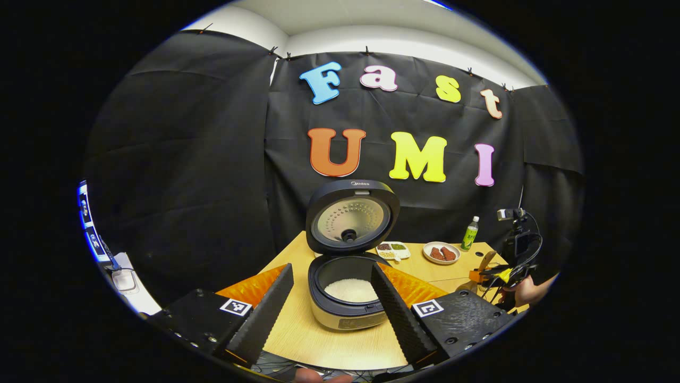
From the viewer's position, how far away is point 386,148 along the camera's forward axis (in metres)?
0.808

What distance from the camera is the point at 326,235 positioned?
15.55 inches

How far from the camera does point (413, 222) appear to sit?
0.862m

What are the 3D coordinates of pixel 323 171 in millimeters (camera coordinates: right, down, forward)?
(-83, -136, 858)

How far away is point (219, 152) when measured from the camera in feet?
2.056

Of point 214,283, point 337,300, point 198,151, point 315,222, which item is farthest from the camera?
point 214,283

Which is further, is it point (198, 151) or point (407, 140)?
point (407, 140)

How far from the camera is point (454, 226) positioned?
0.839m

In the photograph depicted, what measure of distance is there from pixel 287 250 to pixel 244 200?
38.8 centimetres

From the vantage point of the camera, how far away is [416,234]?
0.875 meters

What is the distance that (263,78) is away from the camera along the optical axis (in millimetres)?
699

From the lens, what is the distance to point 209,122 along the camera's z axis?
0.537 metres

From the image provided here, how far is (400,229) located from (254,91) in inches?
47.47

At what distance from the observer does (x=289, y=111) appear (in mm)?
808

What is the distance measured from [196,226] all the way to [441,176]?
127.4 cm

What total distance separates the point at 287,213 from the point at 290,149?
0.405m

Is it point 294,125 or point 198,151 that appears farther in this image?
point 294,125

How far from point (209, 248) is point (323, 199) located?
747mm

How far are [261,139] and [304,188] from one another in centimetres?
39.8

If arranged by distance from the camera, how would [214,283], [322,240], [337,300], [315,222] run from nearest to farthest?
[337,300]
[315,222]
[322,240]
[214,283]

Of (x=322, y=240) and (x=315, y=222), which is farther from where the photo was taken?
(x=322, y=240)

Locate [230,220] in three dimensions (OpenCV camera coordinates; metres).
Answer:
(-0.555, 0.147, 0.725)

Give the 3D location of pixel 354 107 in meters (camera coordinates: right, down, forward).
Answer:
(0.074, -0.516, 0.775)
